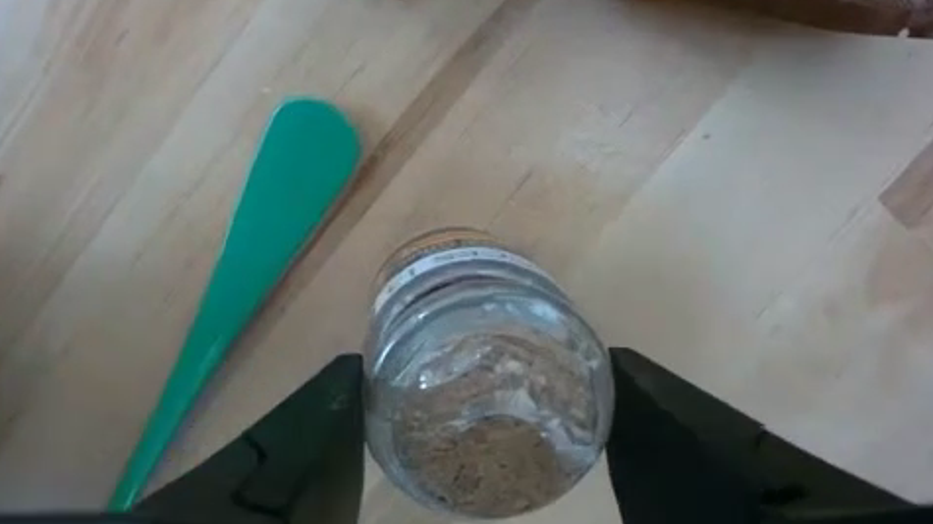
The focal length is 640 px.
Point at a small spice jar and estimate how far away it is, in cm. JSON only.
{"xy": [490, 389], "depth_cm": 8.5}
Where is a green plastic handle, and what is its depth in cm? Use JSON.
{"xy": [303, 169], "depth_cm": 13.5}
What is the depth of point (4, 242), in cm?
13.9
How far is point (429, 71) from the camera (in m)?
0.134
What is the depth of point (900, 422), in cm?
15.6
